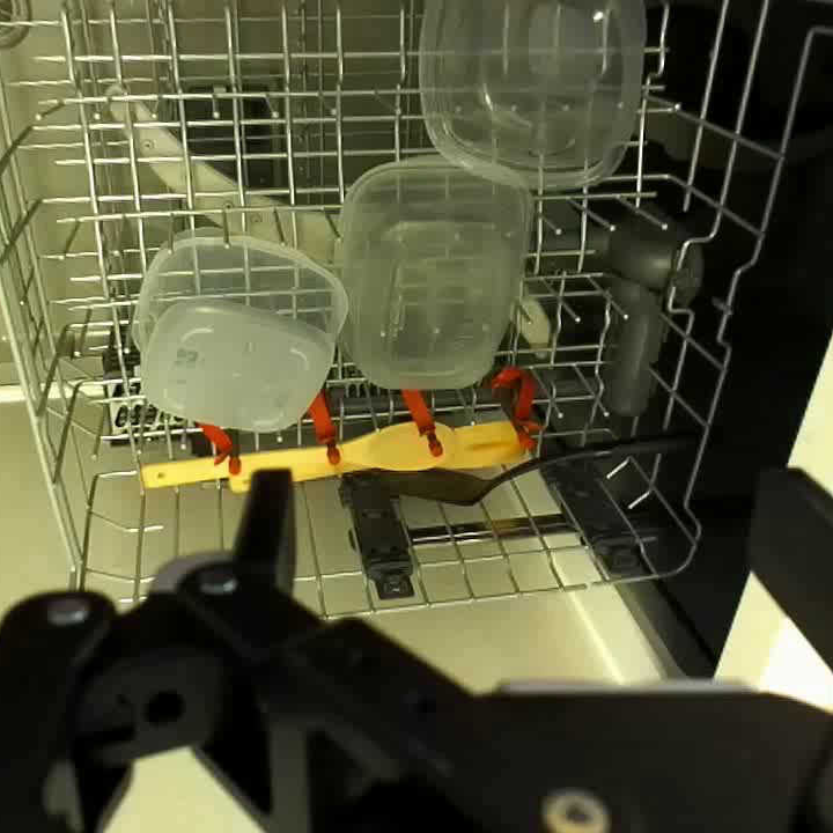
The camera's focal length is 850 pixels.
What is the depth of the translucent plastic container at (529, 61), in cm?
60.8
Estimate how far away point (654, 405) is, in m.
0.808
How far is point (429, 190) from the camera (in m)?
0.652
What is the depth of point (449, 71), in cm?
60.6
